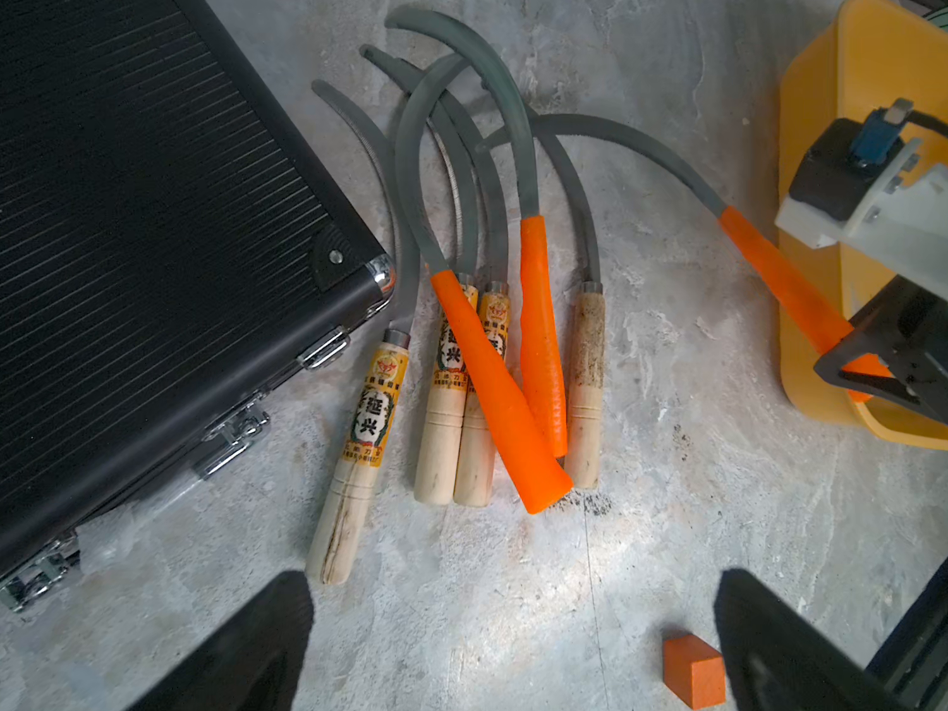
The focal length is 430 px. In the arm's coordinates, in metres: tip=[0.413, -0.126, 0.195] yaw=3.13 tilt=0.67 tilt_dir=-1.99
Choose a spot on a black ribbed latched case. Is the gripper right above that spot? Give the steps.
Black ribbed latched case: pixel (109, 218)
Spot straight below the gripper: (427, 472)
Error right in the image ≈ -0.142 m
Error up in the image ≈ 0.111 m
Image right, in the arm's axes = (cos(yaw), sin(yaw)) = (cos(3.13), sin(3.13)) = (-1.000, 0.012)
Image up, in the arm's axes = (-sin(yaw), cos(yaw)) = (-0.012, -1.000)
Move = error right × image right + error up × image up = -0.142 × (-1.000, 0.012) + 0.111 × (-0.012, -1.000) = (0.141, -0.113) m
Goal = tip + move = (0.413, -0.126) + (0.141, -0.113) = (0.554, -0.239) m
Distance to move = √(0.141² + (-0.113)²) = 0.181 m
Lined up (within 0.02 m)? 0.181 ≥ 0.02, so no
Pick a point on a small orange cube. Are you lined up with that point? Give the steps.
Small orange cube: pixel (695, 676)
Spot straight below the gripper: (427, 472)
Error right in the image ≈ 0.183 m
Error up in the image ≈ -0.133 m
Image right, in the arm's axes = (cos(yaw), sin(yaw)) = (cos(3.13), sin(3.13)) = (-1.000, 0.012)
Image up, in the arm's axes = (-sin(yaw), cos(yaw)) = (-0.012, -1.000)
Move = error right × image right + error up × image up = 0.183 × (-1.000, 0.012) + (-0.133) × (-0.012, -1.000) = (-0.181, 0.135) m
Goal = tip + move = (0.413, -0.126) + (-0.181, 0.135) = (0.232, 0.009) m
Distance to move = √((-0.181)² + 0.135²) = 0.226 m
Lined up (within 0.02 m)? 0.226 ≥ 0.02, so no
